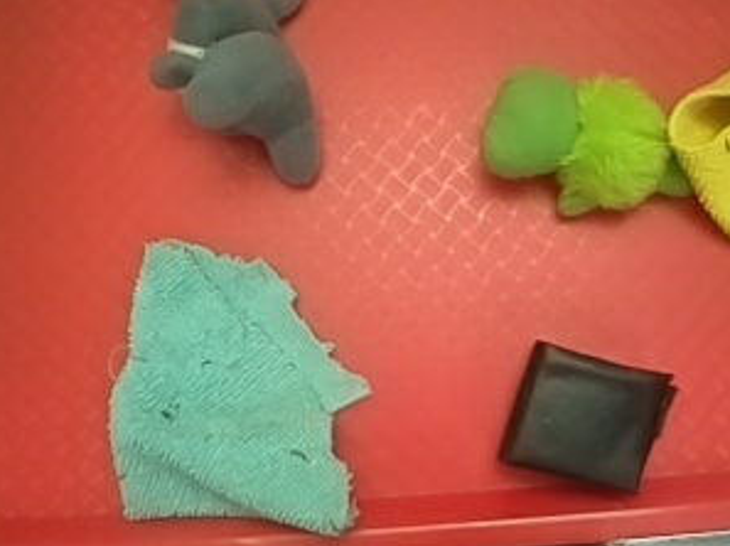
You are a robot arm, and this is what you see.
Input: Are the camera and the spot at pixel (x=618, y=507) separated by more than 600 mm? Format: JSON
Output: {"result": false}
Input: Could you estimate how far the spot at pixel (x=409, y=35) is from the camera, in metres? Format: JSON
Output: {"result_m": 0.30}
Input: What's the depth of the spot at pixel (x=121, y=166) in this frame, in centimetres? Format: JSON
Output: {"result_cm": 30}
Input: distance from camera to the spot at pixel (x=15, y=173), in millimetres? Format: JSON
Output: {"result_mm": 302}
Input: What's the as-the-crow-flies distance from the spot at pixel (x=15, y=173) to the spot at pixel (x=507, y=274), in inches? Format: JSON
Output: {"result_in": 7}
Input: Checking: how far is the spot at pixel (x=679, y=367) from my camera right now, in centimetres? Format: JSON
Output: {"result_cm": 27}
